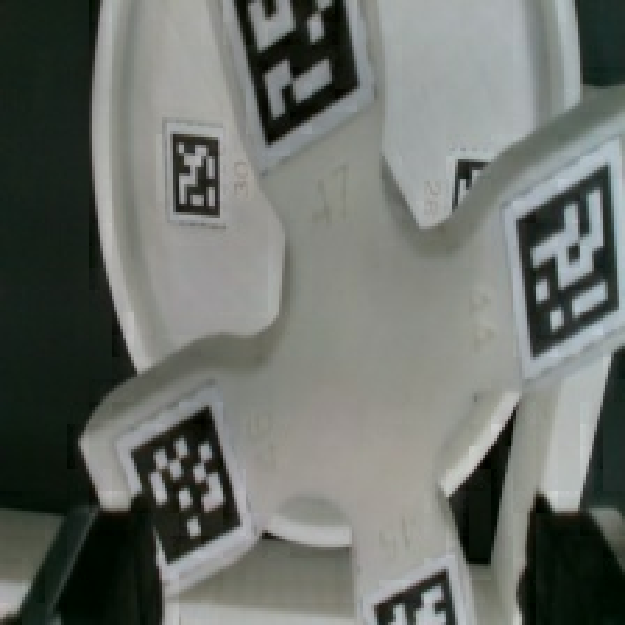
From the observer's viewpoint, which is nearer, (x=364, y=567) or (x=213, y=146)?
(x=364, y=567)

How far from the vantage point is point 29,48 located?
0.186 m

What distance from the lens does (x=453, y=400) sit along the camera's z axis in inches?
3.96

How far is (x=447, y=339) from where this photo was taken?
0.319ft

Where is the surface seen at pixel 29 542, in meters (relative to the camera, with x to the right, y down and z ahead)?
(-0.147, 0.068, 0.225)

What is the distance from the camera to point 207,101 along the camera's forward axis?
0.618ft

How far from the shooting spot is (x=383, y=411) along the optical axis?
0.100 metres

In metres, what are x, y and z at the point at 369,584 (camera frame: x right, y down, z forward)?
(0.013, 0.039, 0.110)

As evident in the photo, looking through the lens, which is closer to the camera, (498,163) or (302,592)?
(498,163)

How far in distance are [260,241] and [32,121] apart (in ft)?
0.338

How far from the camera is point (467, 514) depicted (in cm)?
24.1

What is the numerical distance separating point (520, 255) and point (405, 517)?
0.141 ft

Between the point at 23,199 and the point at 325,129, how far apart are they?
175mm

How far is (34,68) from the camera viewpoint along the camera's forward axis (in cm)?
18.8

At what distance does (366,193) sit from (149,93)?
0.425 ft

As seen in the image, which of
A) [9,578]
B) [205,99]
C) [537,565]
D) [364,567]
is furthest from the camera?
[9,578]

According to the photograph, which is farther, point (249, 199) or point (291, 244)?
point (249, 199)

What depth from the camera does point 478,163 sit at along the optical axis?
0.198 meters

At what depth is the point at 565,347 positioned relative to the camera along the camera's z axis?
99 mm

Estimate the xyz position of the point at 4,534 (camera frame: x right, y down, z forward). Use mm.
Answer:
(-161, 66, 226)

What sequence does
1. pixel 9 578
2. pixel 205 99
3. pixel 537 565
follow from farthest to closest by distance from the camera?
pixel 9 578
pixel 205 99
pixel 537 565

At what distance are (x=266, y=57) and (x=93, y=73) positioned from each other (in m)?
0.138

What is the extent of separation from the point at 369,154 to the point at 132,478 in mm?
68
